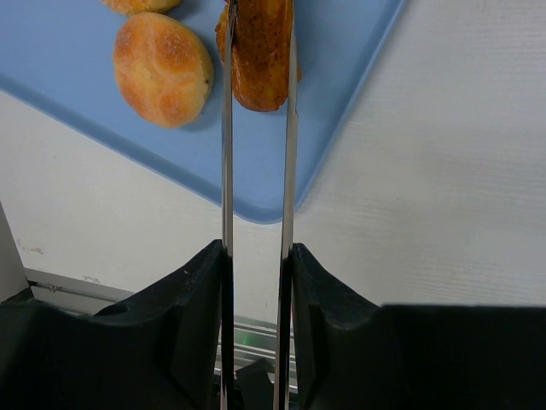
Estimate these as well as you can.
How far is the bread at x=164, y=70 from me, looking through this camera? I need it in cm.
19.3 cm
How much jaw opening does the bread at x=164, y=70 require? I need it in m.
0.062 m
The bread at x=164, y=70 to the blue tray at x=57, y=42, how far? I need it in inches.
4.6 in
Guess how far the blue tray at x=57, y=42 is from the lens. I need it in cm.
24.4 cm
